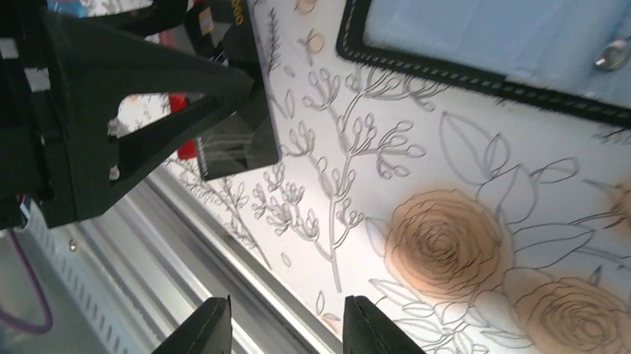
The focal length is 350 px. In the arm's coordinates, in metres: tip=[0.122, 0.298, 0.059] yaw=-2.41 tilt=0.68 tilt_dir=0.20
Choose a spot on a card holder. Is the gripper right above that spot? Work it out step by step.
Card holder: at (528, 46)
Spot straight below the gripper: (371, 262)
Gap right in the image ≈ 0.048 m
Gap up in the image ≈ 0.070 m
Image right, in the arm's axes = (cos(yaw), sin(yaw)) = (cos(-2.41), sin(-2.41)) = (-0.744, -0.668)
Image up, in the arm's axes = (-sin(yaw), cos(yaw)) = (0.668, -0.744)
Move = gap right × image right + gap up × image up = 0.048 × (-0.744, -0.668) + 0.070 × (0.668, -0.744) = (0.011, -0.084) m
Target = tip + move = (0.122, 0.298) + (0.011, -0.084) = (0.133, 0.214) m
Length of the move = √(0.011² + (-0.084)²) = 0.085 m
Lined up (within 0.02 m)? 0.085 ≥ 0.02, so no
